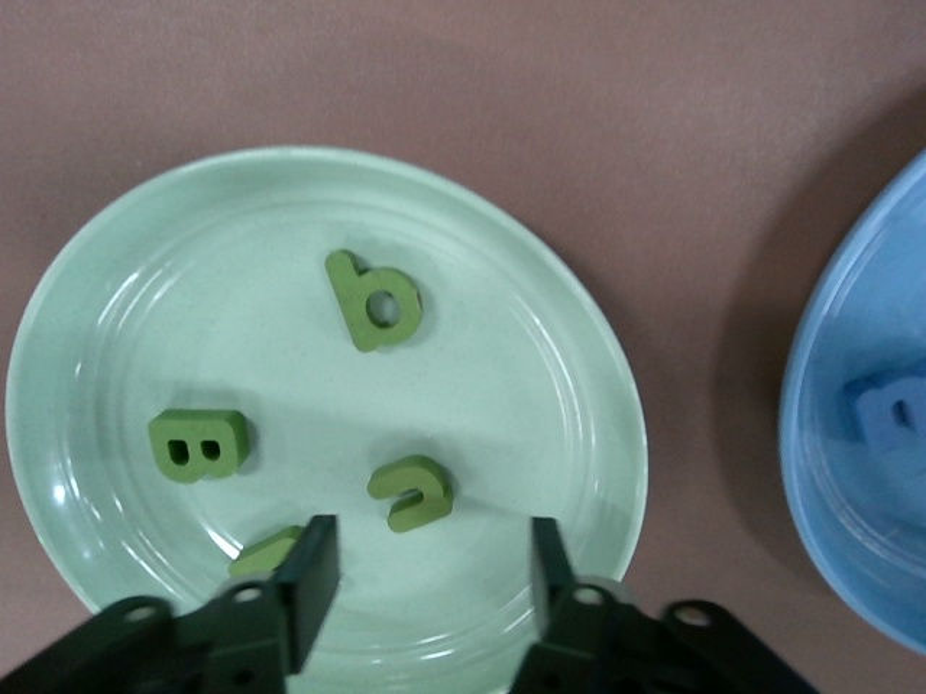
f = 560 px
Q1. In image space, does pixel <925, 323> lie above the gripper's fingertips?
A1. yes

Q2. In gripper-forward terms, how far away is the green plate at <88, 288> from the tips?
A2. 0.7 centimeters

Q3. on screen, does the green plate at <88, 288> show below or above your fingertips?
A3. above

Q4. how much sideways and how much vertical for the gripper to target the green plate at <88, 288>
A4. left 10.1 centimeters; up 8.1 centimeters

